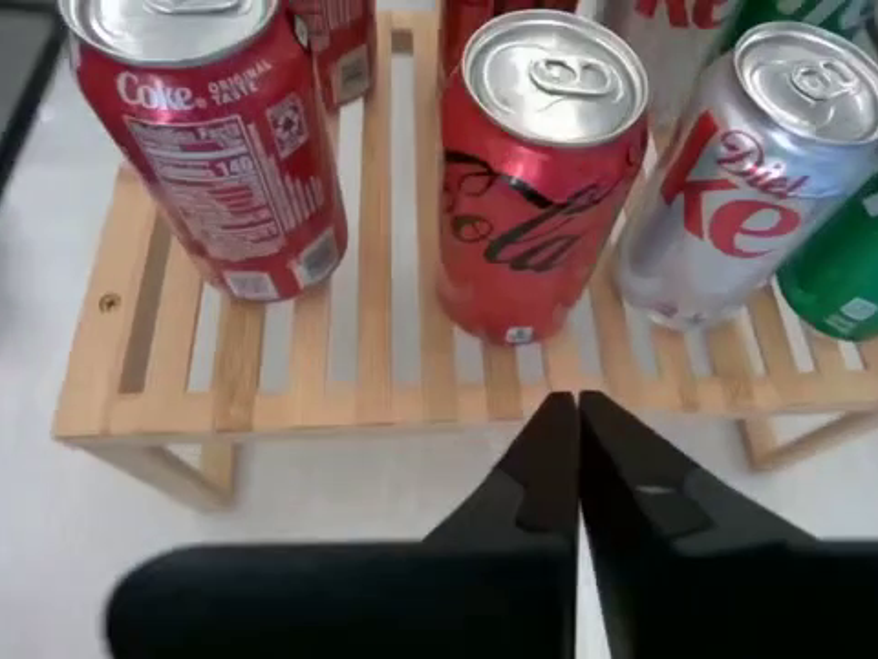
**Question:** If the image were mirrored left to right before planning, on which side, left or right, would the silver can at (672, 30) appear?
**Answer:** Left.

**Question:** If the silver-and-red can at (789, 121) were nudged slightly rightward in the image, would it get farther sideways from the red canned beverage at (546, 134)?
**Answer:** Yes.

**Question:** If the image were flipped vertically, which would be further left, the silver-and-red can at (789, 121) or the red canned beverage at (546, 134)?
**Answer:** The red canned beverage.

**Question:** To tow the silver can at (672, 30) further from the centre of the photo, which side of it should the rope be tied to, right or left?
**Answer:** Right.

**Question:** If the rule is 'grab the silver can at (672, 30) unless it is closer to the camera than the red canned beverage at (546, 134)', should the silver can at (672, 30) be grabbed?
**Answer:** Yes.

